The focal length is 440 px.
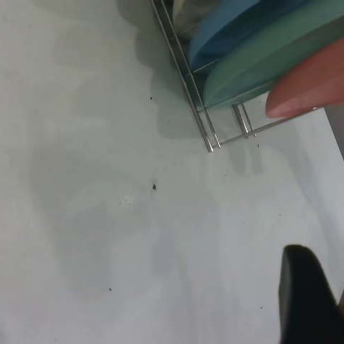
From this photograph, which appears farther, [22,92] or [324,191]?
[324,191]

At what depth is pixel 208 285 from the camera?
34.7 cm

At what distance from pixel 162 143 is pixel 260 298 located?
0.172 m

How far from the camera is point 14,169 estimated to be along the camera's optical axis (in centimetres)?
24.7

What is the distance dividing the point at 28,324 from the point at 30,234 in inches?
1.82

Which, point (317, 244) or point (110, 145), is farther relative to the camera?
point (317, 244)

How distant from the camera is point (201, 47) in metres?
0.342

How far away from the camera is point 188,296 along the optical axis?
1.068 ft

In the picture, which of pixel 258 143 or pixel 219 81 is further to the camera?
pixel 258 143

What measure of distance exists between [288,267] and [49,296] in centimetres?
16.8

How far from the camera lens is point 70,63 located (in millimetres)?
302

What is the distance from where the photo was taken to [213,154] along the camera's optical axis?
40.8cm

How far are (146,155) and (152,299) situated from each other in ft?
0.346

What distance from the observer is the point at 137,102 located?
34.4cm

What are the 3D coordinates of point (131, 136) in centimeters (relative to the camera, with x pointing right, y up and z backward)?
(-3.0, 2.6, -32.7)

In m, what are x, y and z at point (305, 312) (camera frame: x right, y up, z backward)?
(0.027, -0.028, -0.088)

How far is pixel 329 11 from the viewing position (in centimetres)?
25.4
